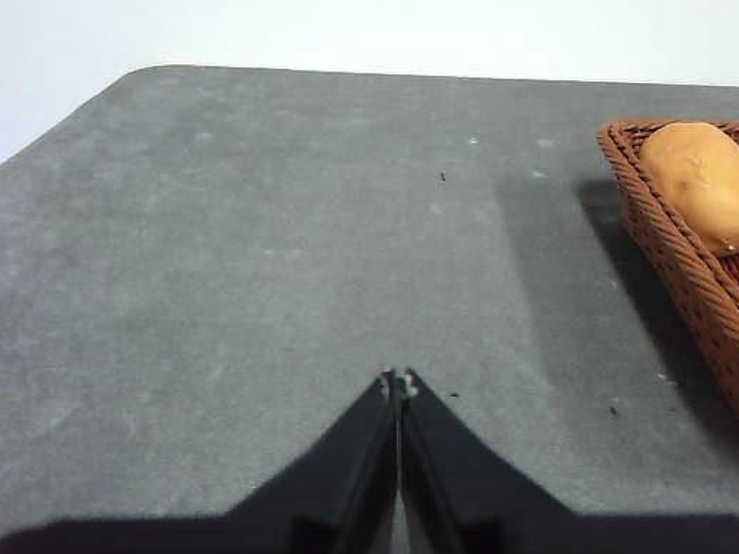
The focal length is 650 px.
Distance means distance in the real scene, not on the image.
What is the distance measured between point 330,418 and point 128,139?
363 mm

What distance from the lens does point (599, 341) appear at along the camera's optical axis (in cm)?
33.4

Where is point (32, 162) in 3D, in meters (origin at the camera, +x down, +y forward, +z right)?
(-0.087, 0.503, -0.254)

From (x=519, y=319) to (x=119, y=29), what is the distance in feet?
1.893

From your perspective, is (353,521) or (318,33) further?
(318,33)

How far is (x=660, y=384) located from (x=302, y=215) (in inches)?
9.64

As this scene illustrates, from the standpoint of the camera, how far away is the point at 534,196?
471 millimetres

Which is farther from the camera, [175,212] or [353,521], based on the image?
[175,212]

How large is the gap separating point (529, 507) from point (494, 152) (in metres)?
0.484

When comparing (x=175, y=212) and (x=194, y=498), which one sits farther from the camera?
(x=175, y=212)

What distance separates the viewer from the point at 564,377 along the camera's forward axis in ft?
1.019

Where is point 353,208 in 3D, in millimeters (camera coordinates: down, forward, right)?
(-48, 451, -11)

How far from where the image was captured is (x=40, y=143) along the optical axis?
0.535 meters

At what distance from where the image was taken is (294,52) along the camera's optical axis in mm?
709

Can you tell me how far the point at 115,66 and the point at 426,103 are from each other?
1.155ft

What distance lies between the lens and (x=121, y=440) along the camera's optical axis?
27.7 centimetres

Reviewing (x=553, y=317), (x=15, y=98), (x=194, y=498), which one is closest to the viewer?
(x=194, y=498)

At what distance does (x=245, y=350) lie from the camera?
1.062 feet

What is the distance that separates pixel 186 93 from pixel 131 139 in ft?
0.425

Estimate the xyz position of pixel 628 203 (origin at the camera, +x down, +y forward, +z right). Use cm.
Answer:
(-4.4, 38.7, 15.7)

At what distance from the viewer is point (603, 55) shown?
27.41 inches

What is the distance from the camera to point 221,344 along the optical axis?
12.90 inches

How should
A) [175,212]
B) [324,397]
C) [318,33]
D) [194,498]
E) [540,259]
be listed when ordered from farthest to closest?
[318,33] > [175,212] > [540,259] > [324,397] > [194,498]
